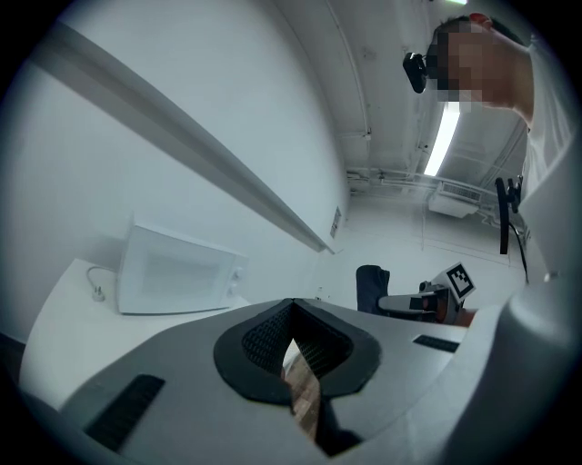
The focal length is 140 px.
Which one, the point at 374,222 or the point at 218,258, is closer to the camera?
the point at 218,258

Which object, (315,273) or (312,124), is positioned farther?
(315,273)

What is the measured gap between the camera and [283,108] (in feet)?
2.841

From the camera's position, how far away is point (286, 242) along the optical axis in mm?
1560

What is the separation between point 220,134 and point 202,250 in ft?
1.922

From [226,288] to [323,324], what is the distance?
0.551 m

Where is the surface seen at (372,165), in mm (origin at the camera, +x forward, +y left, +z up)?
(2378, -1620, 1352)

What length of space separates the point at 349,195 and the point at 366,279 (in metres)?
3.398

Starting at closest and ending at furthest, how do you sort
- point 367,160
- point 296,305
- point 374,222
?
point 296,305, point 367,160, point 374,222

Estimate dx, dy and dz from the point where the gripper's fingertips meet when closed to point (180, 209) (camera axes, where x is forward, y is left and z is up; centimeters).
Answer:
(50.5, 60.8, 17.9)

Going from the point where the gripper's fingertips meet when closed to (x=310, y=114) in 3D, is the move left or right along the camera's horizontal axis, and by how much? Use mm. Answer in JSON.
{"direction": "right", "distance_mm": 188}

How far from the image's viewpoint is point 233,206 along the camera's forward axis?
90.5 centimetres

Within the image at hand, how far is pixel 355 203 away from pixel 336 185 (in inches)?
50.26

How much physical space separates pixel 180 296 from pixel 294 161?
1199 mm

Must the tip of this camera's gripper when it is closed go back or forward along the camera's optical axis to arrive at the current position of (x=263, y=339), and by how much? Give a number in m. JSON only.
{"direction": "back", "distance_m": 0.044}

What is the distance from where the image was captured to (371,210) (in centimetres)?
295.2

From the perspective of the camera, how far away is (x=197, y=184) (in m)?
0.671

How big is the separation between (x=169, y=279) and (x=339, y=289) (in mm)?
2958

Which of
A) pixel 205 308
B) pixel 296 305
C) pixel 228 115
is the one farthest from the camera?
pixel 228 115

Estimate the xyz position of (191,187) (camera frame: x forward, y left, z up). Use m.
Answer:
(0.644, 0.559, 0.251)

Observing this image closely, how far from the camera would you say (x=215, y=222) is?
816 millimetres

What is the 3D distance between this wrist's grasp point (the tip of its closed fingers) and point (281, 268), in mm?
1497

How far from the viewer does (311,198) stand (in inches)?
60.08

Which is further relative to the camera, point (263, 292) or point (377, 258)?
point (377, 258)

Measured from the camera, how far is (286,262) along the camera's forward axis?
64.66 inches

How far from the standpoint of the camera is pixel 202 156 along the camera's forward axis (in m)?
0.653

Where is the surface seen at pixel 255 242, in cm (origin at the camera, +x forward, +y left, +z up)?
(114.3, 31.4, -8.1)
